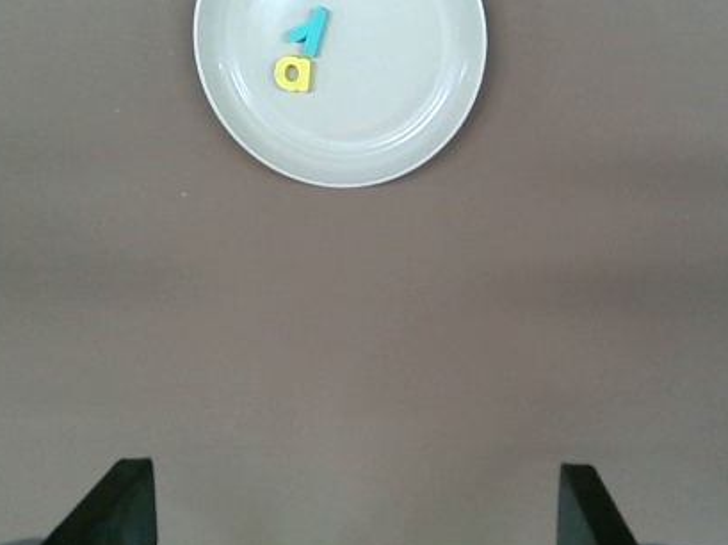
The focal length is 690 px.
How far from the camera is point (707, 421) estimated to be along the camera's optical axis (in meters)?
0.577

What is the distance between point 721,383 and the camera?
563 mm

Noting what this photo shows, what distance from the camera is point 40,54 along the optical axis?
50.0 centimetres

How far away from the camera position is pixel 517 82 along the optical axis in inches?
19.00

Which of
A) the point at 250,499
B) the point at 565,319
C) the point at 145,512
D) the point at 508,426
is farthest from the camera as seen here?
the point at 250,499

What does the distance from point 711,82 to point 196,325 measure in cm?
43.8

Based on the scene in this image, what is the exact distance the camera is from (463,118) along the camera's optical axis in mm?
471

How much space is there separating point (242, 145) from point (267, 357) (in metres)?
0.186

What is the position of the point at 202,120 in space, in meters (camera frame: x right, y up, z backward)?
(-0.119, 0.113, -0.510)

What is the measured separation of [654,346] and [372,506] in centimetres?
28.5

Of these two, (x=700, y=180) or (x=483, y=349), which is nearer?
(x=700, y=180)

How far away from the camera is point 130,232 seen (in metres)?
0.548

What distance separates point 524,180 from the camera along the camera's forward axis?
0.509 metres

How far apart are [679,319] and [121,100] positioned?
46.3cm

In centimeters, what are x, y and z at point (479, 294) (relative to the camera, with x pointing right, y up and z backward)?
(9.3, -1.7, -54.7)

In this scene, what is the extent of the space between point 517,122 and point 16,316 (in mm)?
432

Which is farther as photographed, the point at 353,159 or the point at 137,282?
the point at 137,282

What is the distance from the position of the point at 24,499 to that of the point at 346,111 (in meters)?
0.467

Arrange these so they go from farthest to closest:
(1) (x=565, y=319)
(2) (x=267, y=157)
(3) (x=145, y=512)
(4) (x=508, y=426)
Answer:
1. (4) (x=508, y=426)
2. (1) (x=565, y=319)
3. (2) (x=267, y=157)
4. (3) (x=145, y=512)

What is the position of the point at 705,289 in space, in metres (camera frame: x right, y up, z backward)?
(0.272, -0.014, -0.532)

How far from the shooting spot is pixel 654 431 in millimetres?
585

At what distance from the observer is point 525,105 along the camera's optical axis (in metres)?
0.488

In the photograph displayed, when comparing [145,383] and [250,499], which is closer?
[145,383]
